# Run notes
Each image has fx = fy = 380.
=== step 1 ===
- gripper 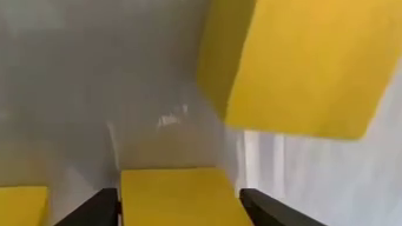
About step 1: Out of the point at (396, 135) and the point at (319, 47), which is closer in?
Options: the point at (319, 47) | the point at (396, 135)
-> the point at (319, 47)
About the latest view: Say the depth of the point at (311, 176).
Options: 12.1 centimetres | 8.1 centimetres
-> 12.1 centimetres
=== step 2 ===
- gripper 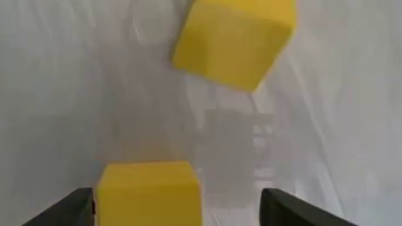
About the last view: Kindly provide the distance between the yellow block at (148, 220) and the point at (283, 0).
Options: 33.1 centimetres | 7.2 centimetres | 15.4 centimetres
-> 7.2 centimetres
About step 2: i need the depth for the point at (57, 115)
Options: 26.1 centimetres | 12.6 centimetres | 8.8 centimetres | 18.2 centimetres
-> 12.6 centimetres
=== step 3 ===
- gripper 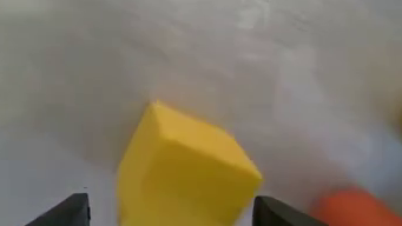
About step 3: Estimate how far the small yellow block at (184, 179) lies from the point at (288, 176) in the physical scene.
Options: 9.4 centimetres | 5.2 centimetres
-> 5.2 centimetres
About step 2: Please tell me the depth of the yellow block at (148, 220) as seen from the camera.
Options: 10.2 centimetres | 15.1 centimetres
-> 10.2 centimetres
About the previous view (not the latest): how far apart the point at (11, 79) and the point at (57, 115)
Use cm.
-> 2.0 centimetres
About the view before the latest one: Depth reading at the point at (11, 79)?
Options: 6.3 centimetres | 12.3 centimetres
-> 12.3 centimetres
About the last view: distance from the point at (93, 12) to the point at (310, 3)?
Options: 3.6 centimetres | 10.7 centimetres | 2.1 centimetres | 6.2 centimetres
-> 6.2 centimetres
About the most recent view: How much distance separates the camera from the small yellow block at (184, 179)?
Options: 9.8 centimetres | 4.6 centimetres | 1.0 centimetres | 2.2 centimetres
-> 9.8 centimetres
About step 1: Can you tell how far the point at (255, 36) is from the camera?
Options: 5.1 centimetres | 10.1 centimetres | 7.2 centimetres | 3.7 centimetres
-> 7.2 centimetres
